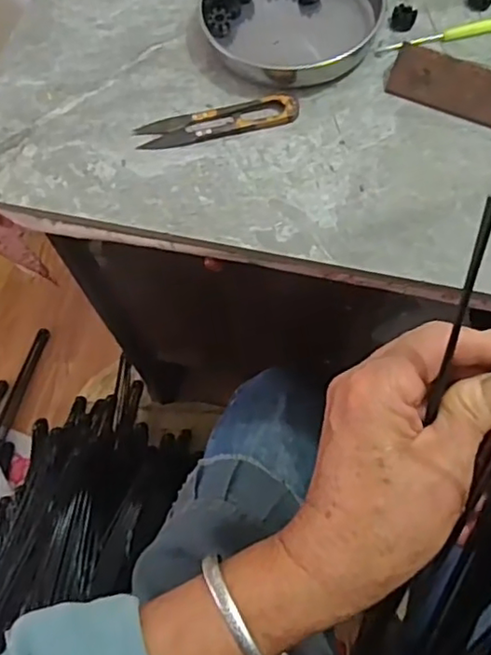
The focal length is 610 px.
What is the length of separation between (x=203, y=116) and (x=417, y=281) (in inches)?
7.73

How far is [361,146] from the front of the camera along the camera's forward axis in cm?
42.5

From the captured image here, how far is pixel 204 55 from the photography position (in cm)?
46.9

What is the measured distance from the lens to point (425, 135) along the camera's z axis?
429 millimetres

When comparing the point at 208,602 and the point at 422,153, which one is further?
the point at 422,153

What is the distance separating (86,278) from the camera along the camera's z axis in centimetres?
74.2

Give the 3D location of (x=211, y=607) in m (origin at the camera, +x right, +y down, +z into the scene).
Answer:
(-0.013, 0.110, 0.254)

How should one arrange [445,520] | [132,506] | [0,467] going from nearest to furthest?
1. [445,520]
2. [132,506]
3. [0,467]

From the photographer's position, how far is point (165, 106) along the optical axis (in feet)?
1.475

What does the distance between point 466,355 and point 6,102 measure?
1.266ft

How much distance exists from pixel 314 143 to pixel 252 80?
0.079 m

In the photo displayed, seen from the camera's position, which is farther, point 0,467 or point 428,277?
point 0,467

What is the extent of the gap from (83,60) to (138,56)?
0.045 meters

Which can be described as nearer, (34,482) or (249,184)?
(249,184)

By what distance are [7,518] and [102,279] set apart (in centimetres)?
44.1

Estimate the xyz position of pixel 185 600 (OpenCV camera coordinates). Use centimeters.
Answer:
(-2.4, 11.0, 26.1)

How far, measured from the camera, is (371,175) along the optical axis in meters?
0.416

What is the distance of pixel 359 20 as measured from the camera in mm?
484

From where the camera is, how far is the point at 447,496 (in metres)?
0.243

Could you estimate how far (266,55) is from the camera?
19.24 inches

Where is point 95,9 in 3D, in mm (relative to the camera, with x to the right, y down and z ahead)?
(-127, -269, 499)

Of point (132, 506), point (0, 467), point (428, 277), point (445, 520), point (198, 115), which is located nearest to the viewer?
point (445, 520)

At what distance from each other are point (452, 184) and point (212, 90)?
192mm
